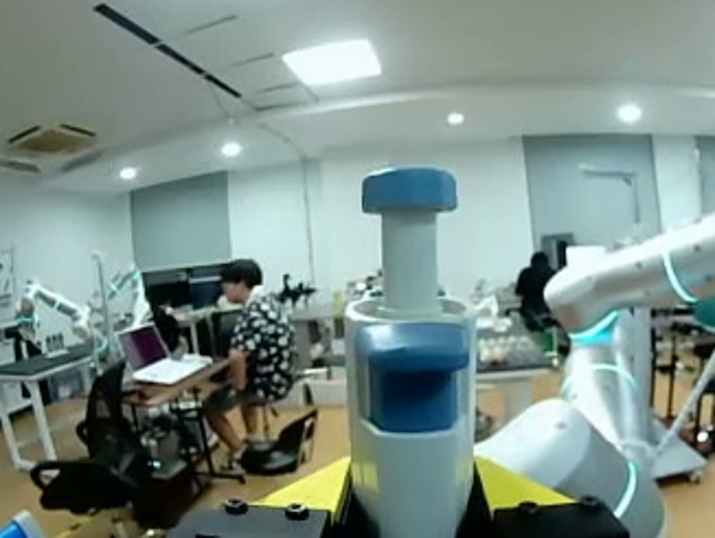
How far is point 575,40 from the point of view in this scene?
8.955 feet

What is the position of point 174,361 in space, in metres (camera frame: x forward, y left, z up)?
(2.435, 1.033, -0.501)

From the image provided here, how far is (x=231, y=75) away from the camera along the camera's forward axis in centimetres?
312.4

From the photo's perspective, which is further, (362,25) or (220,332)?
(220,332)

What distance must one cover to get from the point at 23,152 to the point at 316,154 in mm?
3351

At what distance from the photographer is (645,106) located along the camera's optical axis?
3775mm

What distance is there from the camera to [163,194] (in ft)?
19.117

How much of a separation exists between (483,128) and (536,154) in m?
0.807

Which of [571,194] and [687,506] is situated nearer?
[687,506]

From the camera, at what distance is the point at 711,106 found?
3486 millimetres

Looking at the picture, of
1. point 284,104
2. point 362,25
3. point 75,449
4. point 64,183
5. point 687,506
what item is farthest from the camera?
point 64,183

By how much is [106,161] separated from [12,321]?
1957mm

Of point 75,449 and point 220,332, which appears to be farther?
point 220,332

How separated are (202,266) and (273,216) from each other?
1.127 metres

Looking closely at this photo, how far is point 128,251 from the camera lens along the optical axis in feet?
19.724

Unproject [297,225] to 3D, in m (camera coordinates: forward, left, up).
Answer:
(5.496, 0.718, 0.520)

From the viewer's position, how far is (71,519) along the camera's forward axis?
1.979 metres

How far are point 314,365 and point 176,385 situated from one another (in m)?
2.277

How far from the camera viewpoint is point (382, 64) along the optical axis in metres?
3.213

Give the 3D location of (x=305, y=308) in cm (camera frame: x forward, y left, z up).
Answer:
(456.3, 50.8, -38.6)

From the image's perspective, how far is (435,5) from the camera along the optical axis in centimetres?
236.3

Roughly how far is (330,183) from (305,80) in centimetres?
214.8

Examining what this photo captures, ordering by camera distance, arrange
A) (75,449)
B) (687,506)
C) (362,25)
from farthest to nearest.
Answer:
(75,449)
(362,25)
(687,506)
